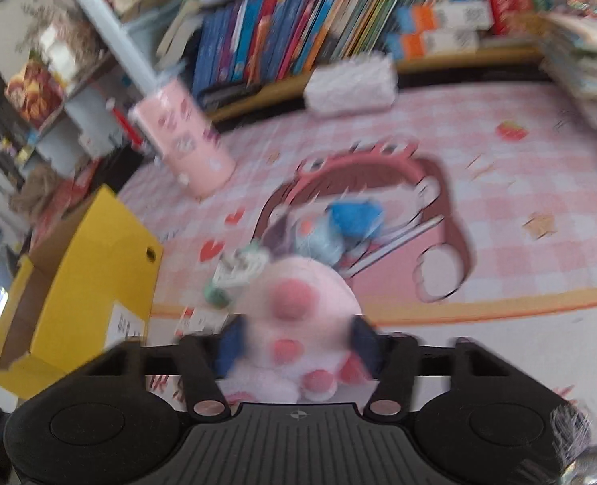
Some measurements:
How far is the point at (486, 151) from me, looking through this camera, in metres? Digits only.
0.248

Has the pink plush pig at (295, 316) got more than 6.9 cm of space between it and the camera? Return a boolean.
True

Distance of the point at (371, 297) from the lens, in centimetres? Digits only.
20.7

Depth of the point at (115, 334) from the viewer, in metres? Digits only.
0.234

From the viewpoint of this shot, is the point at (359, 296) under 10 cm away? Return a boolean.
False

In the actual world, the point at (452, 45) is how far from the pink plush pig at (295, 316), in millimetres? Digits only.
447

